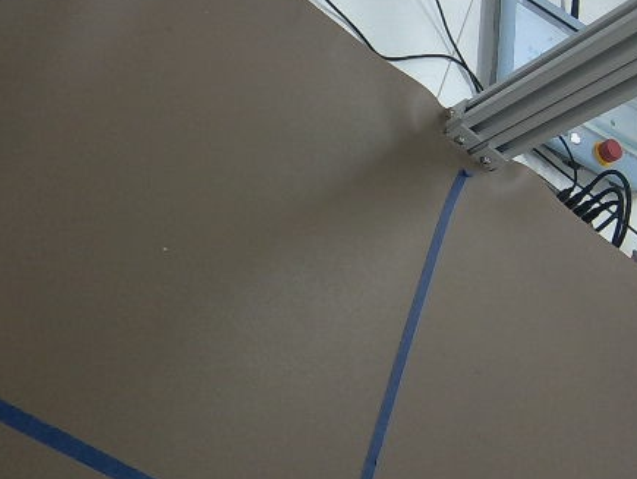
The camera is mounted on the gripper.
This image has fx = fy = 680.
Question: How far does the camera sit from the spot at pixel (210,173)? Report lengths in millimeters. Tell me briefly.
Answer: The spot at pixel (210,173) sits 483 millimeters from the camera.

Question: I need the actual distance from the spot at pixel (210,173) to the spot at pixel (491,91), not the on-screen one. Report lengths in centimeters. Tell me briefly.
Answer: distance from the spot at pixel (210,173) to the spot at pixel (491,91) is roughly 25.9 centimeters

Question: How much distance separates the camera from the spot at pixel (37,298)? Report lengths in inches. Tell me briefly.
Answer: In this image, the depth of the spot at pixel (37,298) is roughly 15.7 inches.

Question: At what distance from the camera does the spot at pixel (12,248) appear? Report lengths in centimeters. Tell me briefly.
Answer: In camera coordinates, the spot at pixel (12,248) has a depth of 40.0 centimeters.

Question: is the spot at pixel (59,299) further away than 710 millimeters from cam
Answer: No

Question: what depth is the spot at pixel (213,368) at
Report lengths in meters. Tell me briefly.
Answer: The z-distance from the camera to the spot at pixel (213,368) is 0.445 meters.

